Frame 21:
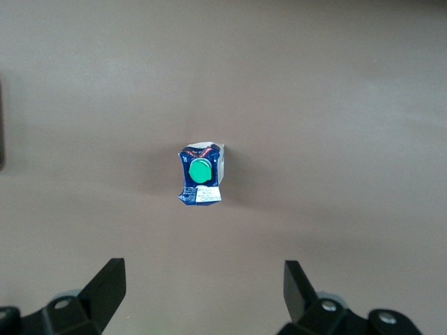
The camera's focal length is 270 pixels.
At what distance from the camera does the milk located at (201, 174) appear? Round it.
Approximately 15 inches.
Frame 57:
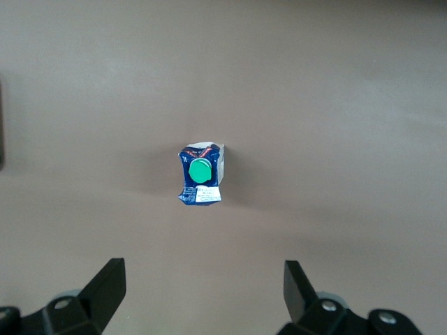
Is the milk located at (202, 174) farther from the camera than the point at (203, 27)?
Nope.
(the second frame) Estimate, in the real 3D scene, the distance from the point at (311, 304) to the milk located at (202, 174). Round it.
Approximately 11 inches.
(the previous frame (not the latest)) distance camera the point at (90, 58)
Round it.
Approximately 21 inches.
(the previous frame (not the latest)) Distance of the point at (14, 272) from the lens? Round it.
Approximately 24 inches.
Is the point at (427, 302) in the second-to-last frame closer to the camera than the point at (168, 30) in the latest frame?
Nope.
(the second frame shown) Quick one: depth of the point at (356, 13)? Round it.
Approximately 21 inches.
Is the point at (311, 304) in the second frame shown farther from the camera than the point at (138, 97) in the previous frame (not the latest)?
Nope.
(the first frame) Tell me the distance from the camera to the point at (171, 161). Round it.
Approximately 22 inches.
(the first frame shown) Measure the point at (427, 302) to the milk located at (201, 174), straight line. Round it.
Approximately 25 inches.
